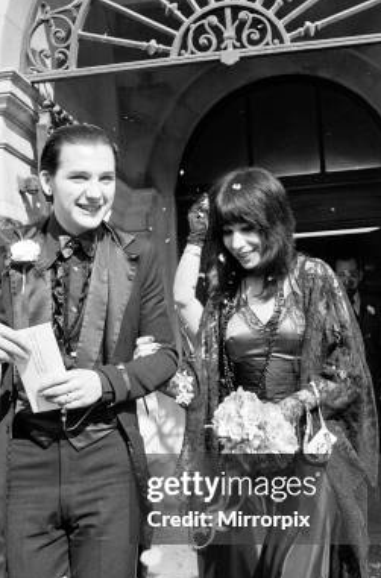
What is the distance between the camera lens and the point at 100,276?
2538 millimetres

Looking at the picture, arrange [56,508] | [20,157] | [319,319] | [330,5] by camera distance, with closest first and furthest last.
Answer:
1. [56,508]
2. [319,319]
3. [20,157]
4. [330,5]

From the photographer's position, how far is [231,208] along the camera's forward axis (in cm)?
287

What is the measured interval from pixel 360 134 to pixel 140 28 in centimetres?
186

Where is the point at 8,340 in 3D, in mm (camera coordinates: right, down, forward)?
(-450, 128, 2251)

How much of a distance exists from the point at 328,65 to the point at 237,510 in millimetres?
4715

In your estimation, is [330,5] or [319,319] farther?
[330,5]

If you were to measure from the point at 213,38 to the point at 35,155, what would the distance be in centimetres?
122

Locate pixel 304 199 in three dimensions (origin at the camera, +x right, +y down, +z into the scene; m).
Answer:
(0.87, -0.68, 6.96)

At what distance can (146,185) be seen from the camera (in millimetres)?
7031

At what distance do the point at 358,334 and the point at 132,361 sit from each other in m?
0.83

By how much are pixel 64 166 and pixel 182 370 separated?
2.82 feet

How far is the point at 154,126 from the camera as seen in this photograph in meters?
7.11

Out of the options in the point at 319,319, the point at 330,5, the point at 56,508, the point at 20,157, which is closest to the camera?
the point at 56,508

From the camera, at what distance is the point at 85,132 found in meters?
2.53

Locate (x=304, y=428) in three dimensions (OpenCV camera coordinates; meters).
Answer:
(0.35, 0.43, 2.78)

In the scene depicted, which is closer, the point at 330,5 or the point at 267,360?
the point at 267,360

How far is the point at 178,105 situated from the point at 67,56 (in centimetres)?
220

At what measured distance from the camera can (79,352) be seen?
8.17ft

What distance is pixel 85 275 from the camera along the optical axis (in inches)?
102

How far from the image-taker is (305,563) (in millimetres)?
2719

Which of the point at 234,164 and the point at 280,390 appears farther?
the point at 234,164

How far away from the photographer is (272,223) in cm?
289
